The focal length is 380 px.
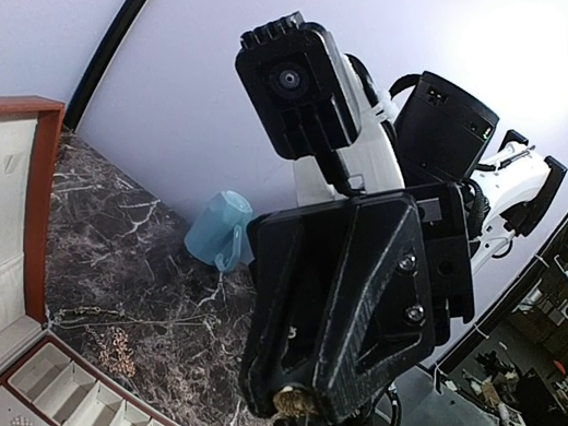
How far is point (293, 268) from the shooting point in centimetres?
12.4

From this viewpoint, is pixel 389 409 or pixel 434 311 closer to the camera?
pixel 434 311

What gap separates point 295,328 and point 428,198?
8.3 cm

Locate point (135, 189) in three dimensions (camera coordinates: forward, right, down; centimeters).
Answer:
(66.2, -27.6, -4.6)

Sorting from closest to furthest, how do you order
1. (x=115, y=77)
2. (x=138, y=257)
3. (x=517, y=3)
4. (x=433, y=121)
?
1. (x=433, y=121)
2. (x=138, y=257)
3. (x=517, y=3)
4. (x=115, y=77)

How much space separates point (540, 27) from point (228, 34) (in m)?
0.625

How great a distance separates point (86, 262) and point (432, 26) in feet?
2.268

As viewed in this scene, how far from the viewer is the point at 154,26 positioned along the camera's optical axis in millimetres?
701

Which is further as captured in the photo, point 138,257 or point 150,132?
point 150,132

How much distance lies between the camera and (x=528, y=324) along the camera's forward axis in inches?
163.52

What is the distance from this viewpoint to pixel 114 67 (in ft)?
2.408

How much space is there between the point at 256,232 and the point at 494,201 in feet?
0.803

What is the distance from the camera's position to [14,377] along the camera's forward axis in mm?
190

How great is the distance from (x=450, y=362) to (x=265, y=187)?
0.559 metres

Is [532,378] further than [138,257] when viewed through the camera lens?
Yes

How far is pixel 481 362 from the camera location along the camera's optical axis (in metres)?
3.551

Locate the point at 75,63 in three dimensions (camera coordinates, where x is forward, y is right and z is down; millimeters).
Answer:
(666, -437, -319)

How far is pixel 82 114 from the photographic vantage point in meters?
0.763

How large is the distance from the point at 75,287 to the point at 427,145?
1.251 feet

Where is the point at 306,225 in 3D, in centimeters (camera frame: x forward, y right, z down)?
(14.5, 0.9, 0.5)

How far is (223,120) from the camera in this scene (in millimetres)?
716

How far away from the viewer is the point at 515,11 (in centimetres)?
56.7

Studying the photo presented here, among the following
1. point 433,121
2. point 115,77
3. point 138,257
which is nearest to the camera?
point 433,121
